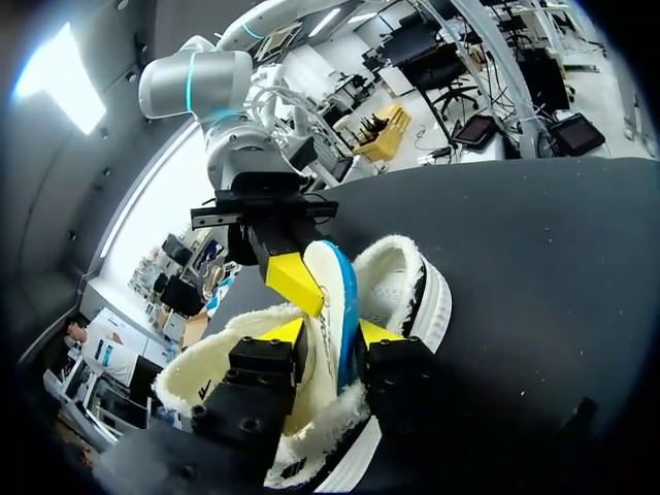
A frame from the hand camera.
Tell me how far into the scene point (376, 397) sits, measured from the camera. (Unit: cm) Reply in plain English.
Looks like 5.7 cm.

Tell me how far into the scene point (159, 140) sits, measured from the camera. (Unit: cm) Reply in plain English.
Looks like 293.7 cm.

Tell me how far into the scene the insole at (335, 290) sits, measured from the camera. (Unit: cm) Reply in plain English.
Looks like 10.6 cm.

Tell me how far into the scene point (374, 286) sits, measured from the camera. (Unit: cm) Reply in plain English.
Looks like 15.8 cm.

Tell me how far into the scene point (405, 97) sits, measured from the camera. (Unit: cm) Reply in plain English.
Looks like 303.5 cm.

